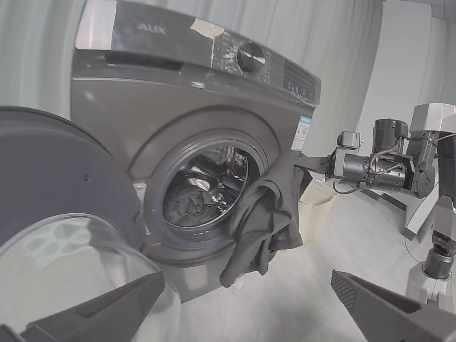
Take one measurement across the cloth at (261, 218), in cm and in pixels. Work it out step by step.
True span ≈ 13.0 cm
Opposite edges: (231, 214), (298, 225)
Span in the image = √((298 - 231)² + (225 - 214)²) = 68 px
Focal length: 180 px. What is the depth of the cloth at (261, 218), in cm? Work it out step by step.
Distance from the camera = focal length · true span / span in the image = 180 · 13.0 / 68 = 34.4 cm
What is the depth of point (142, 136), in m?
0.279
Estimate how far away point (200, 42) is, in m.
0.250
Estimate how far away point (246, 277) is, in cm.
78.6
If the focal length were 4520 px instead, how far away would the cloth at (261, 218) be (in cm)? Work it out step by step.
Distance from the camera = focal length · true span / span in the image = 4520 · 13.0 / 68 = 864.1 cm
